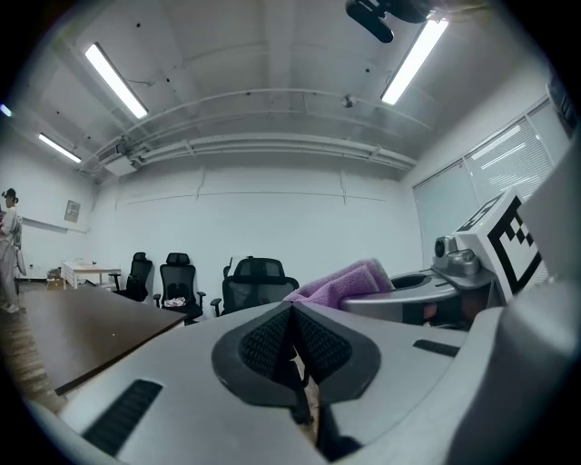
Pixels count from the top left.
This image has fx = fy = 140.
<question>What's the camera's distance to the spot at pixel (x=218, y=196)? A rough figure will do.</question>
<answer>200 cm, roughly.</answer>
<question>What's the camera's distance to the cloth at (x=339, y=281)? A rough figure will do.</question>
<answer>13 cm, roughly.</answer>
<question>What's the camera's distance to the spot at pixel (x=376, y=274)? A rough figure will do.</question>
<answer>13 cm, roughly.</answer>
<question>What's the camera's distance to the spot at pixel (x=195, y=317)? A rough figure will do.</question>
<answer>128 cm, roughly.</answer>
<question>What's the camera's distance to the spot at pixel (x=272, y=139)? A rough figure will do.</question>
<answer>167 cm, roughly.</answer>
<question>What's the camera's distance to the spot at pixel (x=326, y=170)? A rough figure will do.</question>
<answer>221 cm, roughly.</answer>
